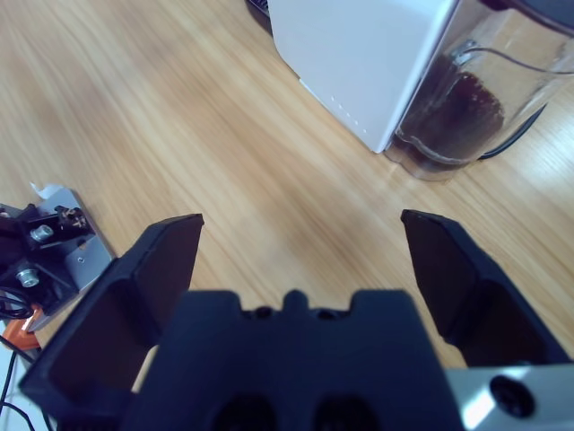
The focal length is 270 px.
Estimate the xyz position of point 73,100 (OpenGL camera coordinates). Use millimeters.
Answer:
(-265, 154, -314)

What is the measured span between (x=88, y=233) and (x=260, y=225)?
167mm

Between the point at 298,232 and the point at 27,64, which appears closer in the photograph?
the point at 298,232

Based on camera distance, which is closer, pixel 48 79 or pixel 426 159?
pixel 426 159

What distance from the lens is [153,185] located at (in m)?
0.280

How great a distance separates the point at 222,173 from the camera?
0.278 meters

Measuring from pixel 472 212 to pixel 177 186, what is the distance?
0.966 feet

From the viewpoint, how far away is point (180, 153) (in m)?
0.287

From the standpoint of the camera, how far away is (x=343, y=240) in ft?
0.837

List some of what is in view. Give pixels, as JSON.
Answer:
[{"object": "clear water tank", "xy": [466, 100]}]

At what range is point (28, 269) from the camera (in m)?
0.228

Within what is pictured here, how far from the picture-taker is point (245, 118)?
29.1 cm

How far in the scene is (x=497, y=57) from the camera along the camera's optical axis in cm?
13.1

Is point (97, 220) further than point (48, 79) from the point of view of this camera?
No

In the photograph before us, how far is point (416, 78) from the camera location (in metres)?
0.173

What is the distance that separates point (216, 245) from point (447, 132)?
218 millimetres

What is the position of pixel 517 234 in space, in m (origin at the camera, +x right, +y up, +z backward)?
(0.208, -0.006, -0.245)

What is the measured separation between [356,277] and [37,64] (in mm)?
481
